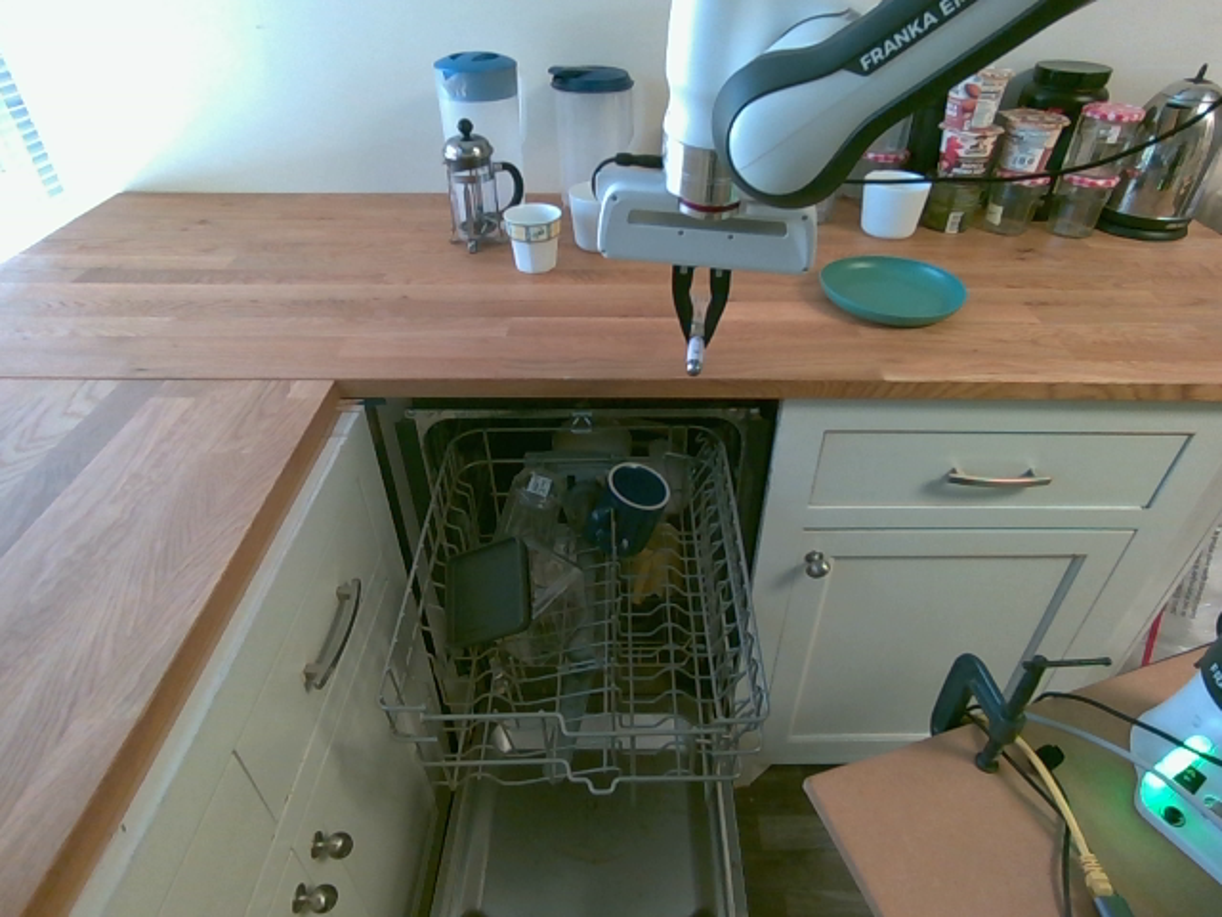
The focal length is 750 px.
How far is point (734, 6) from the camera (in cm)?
52.1
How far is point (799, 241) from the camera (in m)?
0.664
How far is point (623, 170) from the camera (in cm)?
66.2
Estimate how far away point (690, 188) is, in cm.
62.2
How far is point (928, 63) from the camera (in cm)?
42.4
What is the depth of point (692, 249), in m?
0.689
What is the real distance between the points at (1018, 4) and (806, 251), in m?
0.281
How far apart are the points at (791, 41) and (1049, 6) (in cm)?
15.7
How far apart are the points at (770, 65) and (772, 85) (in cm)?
1.3
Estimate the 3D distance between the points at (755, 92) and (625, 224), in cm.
22.8
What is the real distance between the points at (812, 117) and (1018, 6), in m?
0.115
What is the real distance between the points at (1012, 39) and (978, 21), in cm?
2.1
